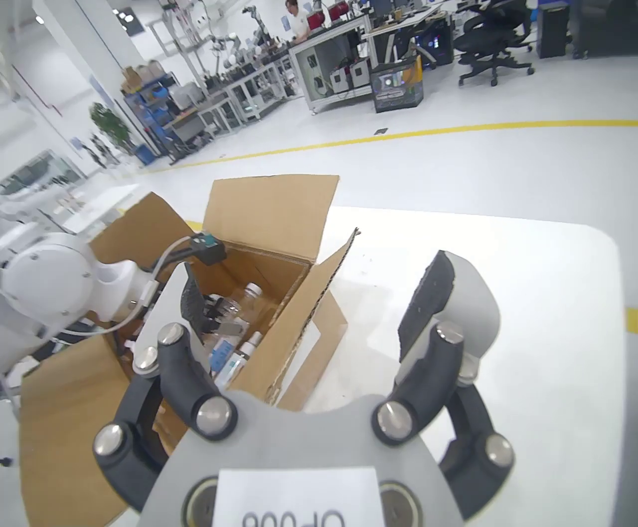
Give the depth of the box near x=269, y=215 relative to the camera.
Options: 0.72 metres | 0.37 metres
0.37 metres

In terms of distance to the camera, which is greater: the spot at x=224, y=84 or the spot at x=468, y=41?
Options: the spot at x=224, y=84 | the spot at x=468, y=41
the spot at x=224, y=84

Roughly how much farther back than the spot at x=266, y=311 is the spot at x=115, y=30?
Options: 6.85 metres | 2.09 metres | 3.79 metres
3.79 metres

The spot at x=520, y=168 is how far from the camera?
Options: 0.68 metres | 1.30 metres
1.30 metres

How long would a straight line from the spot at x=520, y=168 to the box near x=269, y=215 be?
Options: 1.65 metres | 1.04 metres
1.65 metres

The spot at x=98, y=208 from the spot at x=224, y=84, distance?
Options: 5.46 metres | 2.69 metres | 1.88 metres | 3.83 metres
3.83 metres

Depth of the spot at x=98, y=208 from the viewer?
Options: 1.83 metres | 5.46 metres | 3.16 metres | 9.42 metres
1.83 metres

